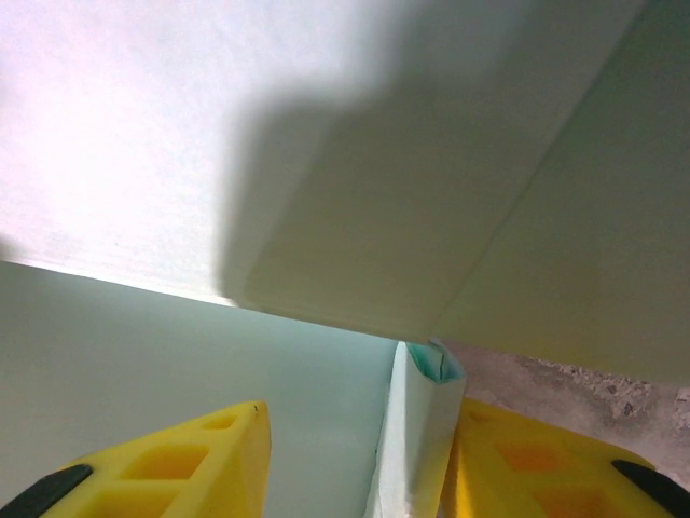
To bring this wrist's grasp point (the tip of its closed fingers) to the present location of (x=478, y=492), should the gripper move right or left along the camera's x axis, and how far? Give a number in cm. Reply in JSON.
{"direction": "right", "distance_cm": 1.9}

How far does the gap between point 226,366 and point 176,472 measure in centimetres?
4.1

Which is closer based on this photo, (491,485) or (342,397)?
(491,485)

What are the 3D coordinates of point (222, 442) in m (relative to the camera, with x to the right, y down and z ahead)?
(-0.021, 0.031, 0.071)

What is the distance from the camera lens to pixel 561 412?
11.1 cm

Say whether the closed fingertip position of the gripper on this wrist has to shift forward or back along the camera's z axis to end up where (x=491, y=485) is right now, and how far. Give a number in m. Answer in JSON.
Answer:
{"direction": "back", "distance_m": 0.034}

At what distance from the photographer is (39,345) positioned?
4.56 inches

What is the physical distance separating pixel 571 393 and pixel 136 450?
10.3 cm

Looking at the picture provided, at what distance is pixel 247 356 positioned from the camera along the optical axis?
0.113 metres

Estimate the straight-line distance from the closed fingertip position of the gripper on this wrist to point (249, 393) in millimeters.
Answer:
34

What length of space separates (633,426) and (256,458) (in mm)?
97

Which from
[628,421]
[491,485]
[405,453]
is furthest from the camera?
[628,421]

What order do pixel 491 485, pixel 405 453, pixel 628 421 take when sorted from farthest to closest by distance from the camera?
pixel 628 421 → pixel 405 453 → pixel 491 485

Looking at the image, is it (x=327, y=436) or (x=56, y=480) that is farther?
(x=327, y=436)

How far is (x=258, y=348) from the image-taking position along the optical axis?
112mm

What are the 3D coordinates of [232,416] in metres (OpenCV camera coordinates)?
(-0.022, 0.031, 0.083)

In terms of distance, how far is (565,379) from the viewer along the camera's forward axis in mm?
110

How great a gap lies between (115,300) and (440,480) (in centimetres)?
9.3

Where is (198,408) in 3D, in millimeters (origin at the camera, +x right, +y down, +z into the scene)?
(-40, 41, 115)

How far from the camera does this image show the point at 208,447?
0.071 m

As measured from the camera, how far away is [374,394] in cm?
11.1

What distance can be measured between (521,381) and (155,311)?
100 mm

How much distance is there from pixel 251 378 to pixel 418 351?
0.169 feet

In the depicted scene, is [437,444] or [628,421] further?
[628,421]

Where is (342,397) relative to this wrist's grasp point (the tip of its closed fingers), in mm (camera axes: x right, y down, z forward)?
(-2, 1, 18)

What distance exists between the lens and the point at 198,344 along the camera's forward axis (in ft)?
0.371

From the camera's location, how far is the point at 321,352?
11.1 centimetres
